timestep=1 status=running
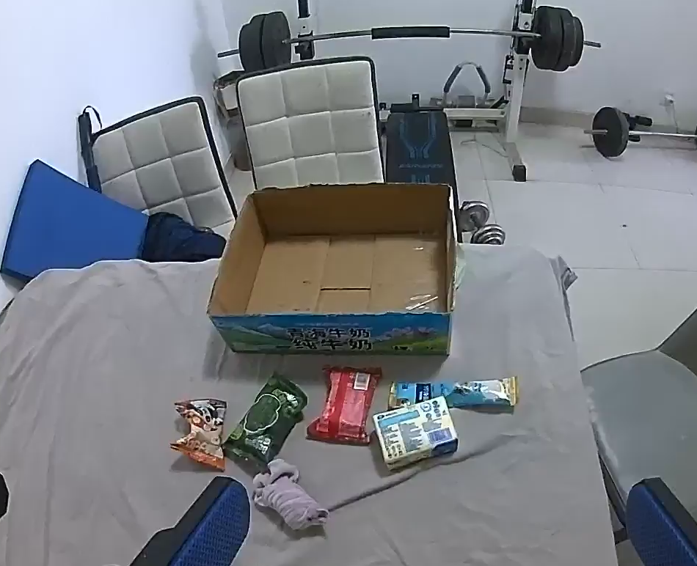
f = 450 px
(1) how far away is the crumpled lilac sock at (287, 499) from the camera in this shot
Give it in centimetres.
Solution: The range from the camera to the crumpled lilac sock at (287, 499) is 40.0 cm.
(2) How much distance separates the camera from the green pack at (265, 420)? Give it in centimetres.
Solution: From where the picture was taken, the green pack at (265, 420) is about 47.2 cm away.
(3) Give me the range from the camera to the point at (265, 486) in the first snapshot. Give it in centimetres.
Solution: The point at (265, 486) in the first snapshot is at a depth of 41.9 cm.
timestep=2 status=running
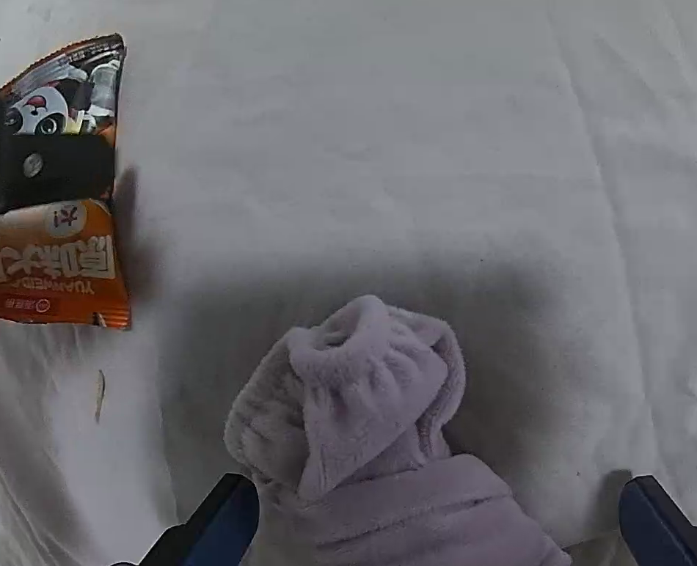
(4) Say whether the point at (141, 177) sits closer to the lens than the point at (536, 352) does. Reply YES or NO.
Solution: NO
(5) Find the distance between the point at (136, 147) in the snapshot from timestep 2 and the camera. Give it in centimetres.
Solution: The estimated depth of the point at (136, 147) in the snapshot from timestep 2 from the camera is 12.1 cm.
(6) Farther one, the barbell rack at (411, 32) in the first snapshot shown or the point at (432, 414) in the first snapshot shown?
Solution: Between the point at (432, 414) in the first snapshot shown and the barbell rack at (411, 32) in the first snapshot shown, the one that lies farther from the camera is the barbell rack at (411, 32) in the first snapshot shown.
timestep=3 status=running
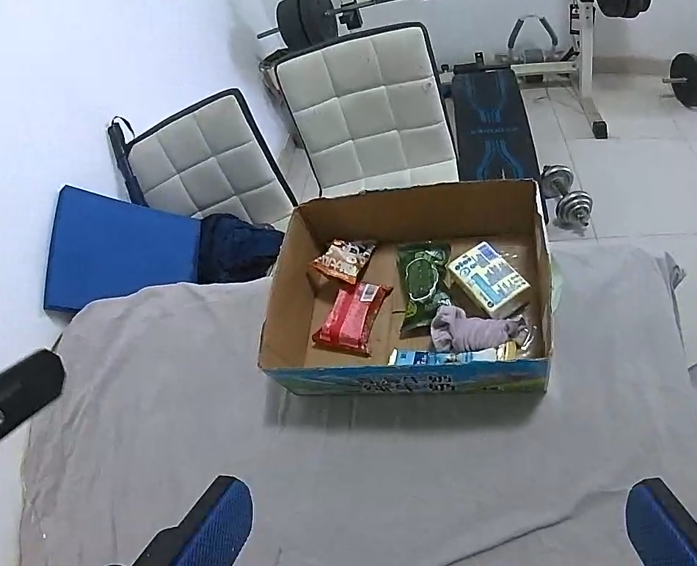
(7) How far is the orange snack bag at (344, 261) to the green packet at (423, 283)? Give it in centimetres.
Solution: From the orange snack bag at (344, 261) to the green packet at (423, 283) it is 11.5 cm.
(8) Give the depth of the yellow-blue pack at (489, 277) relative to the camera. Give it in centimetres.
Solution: Relative to the camera, the yellow-blue pack at (489, 277) sits at a depth of 52.5 cm.
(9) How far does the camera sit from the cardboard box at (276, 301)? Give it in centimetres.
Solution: The z-distance from the camera to the cardboard box at (276, 301) is 57.5 cm.
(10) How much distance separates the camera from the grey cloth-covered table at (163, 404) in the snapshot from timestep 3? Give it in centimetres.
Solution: Seen from the camera, the grey cloth-covered table at (163, 404) in the snapshot from timestep 3 lies at a depth of 64.5 cm.
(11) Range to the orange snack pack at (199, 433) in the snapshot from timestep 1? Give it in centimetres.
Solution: The orange snack pack at (199, 433) in the snapshot from timestep 1 is at a depth of 46.3 cm.
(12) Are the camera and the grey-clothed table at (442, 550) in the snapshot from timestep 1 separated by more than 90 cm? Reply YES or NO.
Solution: NO
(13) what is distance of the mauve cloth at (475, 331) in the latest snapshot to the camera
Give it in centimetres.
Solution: The mauve cloth at (475, 331) in the latest snapshot is at a depth of 50.1 cm.
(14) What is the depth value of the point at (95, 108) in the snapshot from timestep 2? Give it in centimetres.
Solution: The picture puts the point at (95, 108) in the snapshot from timestep 2 at a depth of 11.9 cm.
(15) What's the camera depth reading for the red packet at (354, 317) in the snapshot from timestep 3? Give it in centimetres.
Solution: Relative to the camera, the red packet at (354, 317) in the snapshot from timestep 3 sits at a depth of 59.0 cm.
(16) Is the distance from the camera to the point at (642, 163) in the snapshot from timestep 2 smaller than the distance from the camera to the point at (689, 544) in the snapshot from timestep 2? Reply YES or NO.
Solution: NO
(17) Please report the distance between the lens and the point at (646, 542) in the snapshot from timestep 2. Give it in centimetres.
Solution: From the lens, the point at (646, 542) in the snapshot from timestep 2 is about 7.2 cm away.
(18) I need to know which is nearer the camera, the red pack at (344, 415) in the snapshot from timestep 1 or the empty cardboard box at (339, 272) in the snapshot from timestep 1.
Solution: Between the red pack at (344, 415) in the snapshot from timestep 1 and the empty cardboard box at (339, 272) in the snapshot from timestep 1, the one closer to the camera is the red pack.
